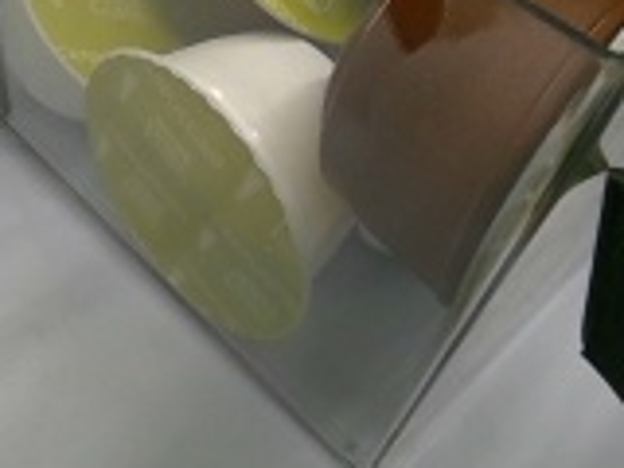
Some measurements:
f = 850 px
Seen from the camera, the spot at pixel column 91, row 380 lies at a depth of 0.202 meters.
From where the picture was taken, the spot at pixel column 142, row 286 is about 0.222 meters away.
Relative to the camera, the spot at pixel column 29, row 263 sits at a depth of 0.219 meters.
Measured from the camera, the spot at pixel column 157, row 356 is 0.210 meters away.
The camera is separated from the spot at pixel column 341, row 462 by 0.207 meters.
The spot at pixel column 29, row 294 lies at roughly 0.213 meters from the camera.
